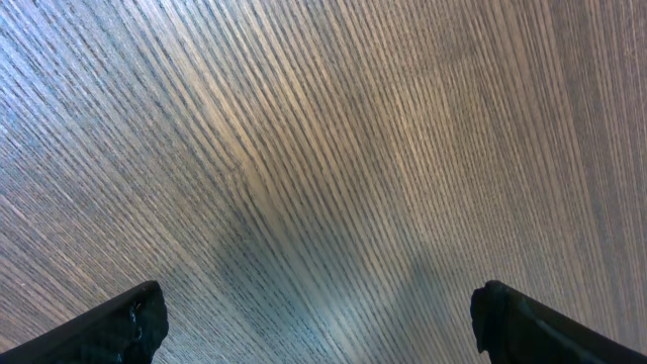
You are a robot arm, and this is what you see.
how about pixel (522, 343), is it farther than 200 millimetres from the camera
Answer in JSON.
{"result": false}
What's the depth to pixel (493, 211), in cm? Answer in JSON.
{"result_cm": 14.1}
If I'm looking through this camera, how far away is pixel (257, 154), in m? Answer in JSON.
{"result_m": 0.110}
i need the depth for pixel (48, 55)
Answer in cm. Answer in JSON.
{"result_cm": 8.9}
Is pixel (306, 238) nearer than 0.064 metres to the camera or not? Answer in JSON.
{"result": false}
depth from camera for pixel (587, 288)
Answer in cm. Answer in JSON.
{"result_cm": 17.1}
